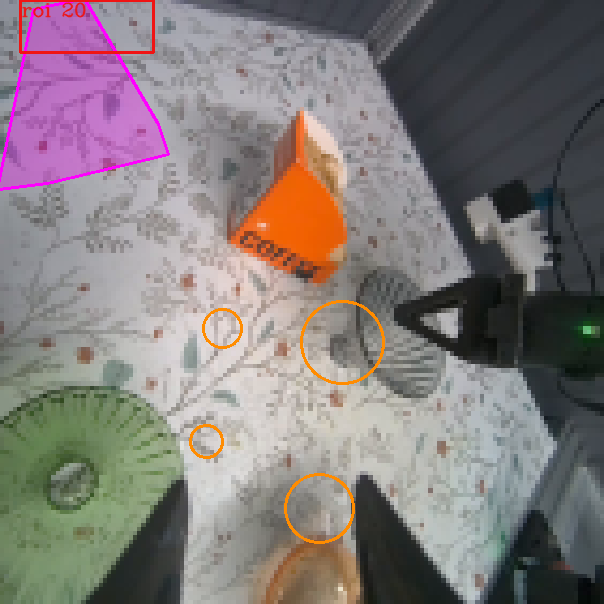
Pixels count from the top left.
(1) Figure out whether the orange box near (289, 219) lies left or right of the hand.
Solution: Right.
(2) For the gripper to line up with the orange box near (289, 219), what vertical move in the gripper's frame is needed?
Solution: Up 0.017 m.
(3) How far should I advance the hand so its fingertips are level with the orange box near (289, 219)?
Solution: 0.227 m.
